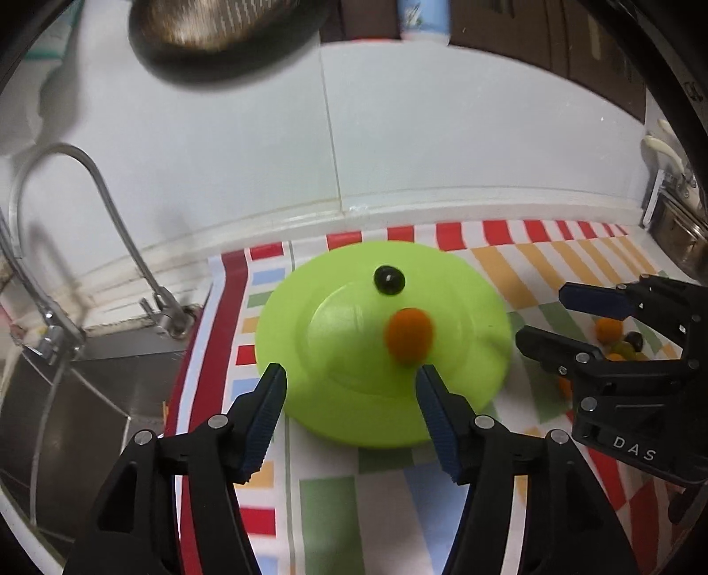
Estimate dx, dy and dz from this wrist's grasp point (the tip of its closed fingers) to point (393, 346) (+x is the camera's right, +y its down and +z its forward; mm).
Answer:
(33, 0, 71)

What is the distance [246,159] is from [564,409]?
0.391m

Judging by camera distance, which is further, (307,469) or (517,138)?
(517,138)

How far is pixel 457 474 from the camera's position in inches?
2.47

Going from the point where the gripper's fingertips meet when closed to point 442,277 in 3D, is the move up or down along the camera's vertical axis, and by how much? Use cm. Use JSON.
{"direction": "up", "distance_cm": 5.8}

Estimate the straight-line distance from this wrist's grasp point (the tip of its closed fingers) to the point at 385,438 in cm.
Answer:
6.2

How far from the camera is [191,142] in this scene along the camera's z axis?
226 millimetres

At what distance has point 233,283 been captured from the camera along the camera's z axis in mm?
314

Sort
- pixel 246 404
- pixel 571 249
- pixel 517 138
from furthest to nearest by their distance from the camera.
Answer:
1. pixel 571 249
2. pixel 517 138
3. pixel 246 404

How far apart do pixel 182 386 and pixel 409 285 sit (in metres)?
0.244

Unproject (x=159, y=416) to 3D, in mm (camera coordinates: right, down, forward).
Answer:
(-333, 202, 354)

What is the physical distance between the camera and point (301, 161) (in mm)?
270

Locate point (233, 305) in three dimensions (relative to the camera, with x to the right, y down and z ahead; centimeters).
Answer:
(-13.2, 0.6, 28.7)

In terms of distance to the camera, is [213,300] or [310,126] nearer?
[310,126]

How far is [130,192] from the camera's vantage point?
244 millimetres

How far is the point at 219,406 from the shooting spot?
19.8 cm

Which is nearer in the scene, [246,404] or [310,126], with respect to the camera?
[246,404]

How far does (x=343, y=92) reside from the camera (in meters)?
0.220

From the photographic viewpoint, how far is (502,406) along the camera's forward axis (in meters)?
0.172

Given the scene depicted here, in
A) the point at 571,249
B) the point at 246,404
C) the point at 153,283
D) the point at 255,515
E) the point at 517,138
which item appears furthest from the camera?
the point at 571,249

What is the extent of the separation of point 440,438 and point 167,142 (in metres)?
0.356

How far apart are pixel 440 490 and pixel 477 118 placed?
1.209ft

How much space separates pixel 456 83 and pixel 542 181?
0.668 feet

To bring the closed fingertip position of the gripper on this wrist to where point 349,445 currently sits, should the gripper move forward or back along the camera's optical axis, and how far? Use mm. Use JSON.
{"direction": "forward", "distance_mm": 25}

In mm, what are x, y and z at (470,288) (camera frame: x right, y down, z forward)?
(114, -11, 243)

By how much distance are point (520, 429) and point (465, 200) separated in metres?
0.281

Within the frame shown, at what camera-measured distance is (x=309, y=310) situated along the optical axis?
0.254 metres
